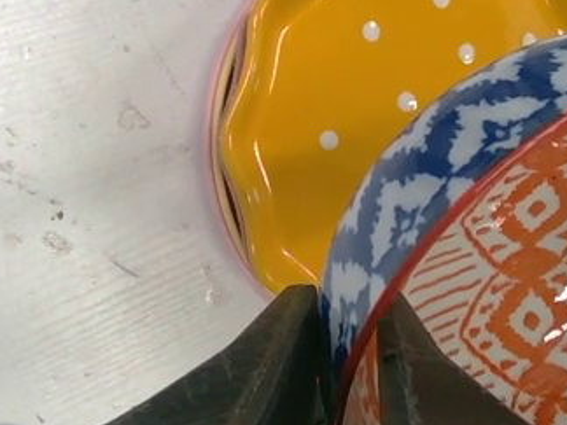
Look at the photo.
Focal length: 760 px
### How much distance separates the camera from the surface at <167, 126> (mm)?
approx. 330 millimeters

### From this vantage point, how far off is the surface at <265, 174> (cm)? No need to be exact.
approx. 29 centimeters

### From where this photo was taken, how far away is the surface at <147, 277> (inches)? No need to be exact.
approx. 13 inches

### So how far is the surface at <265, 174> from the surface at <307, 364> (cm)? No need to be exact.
approx. 18 centimeters

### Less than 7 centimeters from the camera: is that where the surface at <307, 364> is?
no

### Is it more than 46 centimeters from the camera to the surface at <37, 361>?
no

